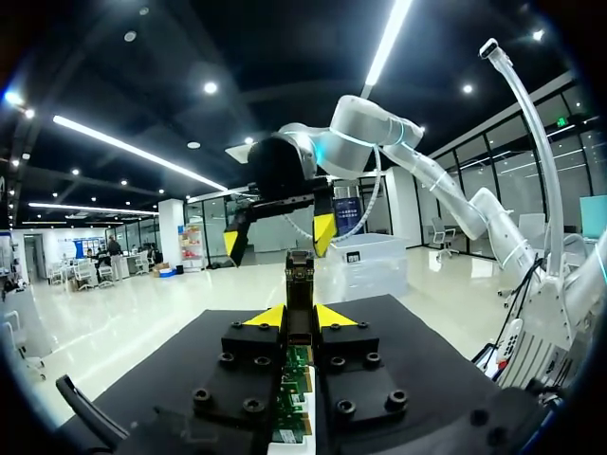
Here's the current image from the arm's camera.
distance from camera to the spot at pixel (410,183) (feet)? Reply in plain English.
The estimated depth of the spot at pixel (410,183) from the camera is 16.9 ft.
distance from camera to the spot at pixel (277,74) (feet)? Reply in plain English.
The estimated depth of the spot at pixel (277,74) from the camera is 5.7 ft.
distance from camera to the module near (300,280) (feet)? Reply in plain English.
The estimated depth of the module near (300,280) from the camera is 0.3 ft.
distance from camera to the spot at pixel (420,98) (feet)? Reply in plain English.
The estimated depth of the spot at pixel (420,98) from the camera is 6.9 ft.
